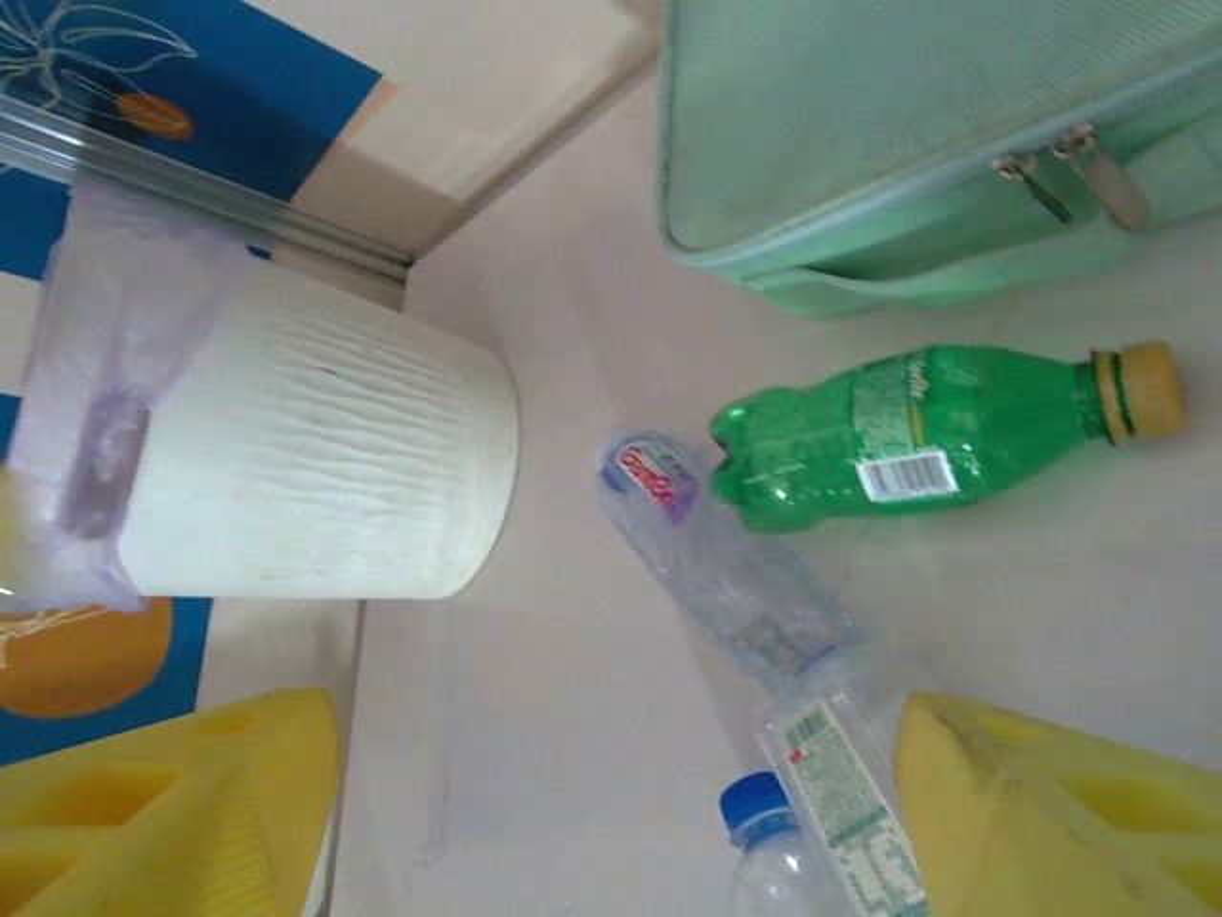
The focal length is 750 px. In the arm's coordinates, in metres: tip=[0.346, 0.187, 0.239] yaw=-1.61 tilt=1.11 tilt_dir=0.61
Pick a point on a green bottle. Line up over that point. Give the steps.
Green bottle: pixel (919, 440)
Where the gripper would land: (1183, 722)
Offset right in the image ≈ -0.042 m
Offset up in the image ≈ 0.090 m
Image right, in the arm's axes = (cos(yaw), sin(yaw)) = (cos(-1.61), sin(-1.61)) = (-0.039, -0.999)
Image up, in the arm's axes = (-sin(yaw), cos(yaw)) = (0.999, -0.039)
Move = offset right * image right + offset up * image up = -0.042 * (-0.039, -0.999) + 0.090 * (0.999, -0.039) = (0.092, 0.038) m
New position = tip + move = (0.346, 0.187) + (0.092, 0.038) = (0.438, 0.225) m
Length of the move = sqrt(0.092^2 + 0.038^2) = 0.100 m
Already lined up (within 0.02 m)? 0.100 >= 0.02, so no
